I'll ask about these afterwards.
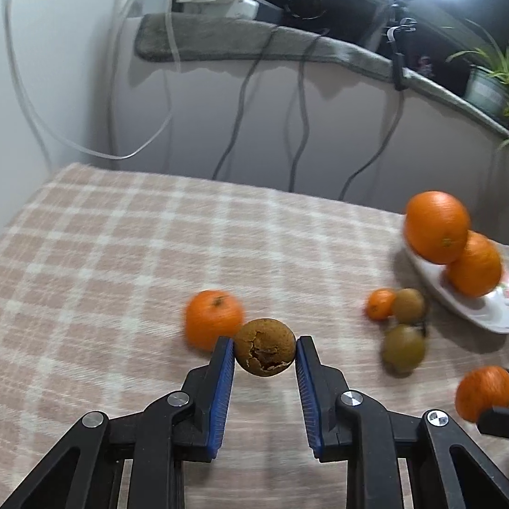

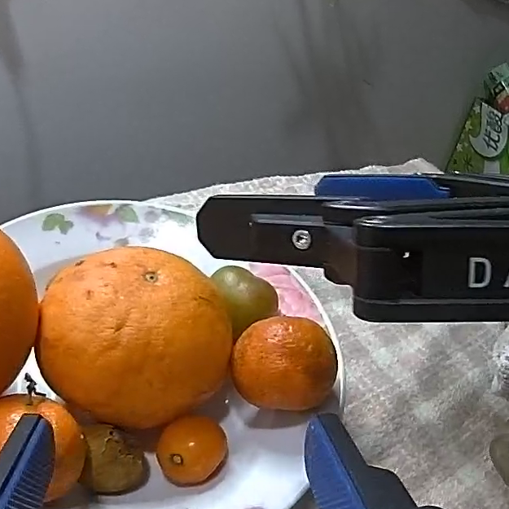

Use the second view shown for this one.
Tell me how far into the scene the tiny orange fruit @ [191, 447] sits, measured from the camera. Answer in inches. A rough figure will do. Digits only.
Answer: 7
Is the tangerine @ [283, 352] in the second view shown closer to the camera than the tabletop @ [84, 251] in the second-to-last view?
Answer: Yes
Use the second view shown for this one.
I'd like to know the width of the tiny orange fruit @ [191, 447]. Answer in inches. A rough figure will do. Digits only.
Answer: 1
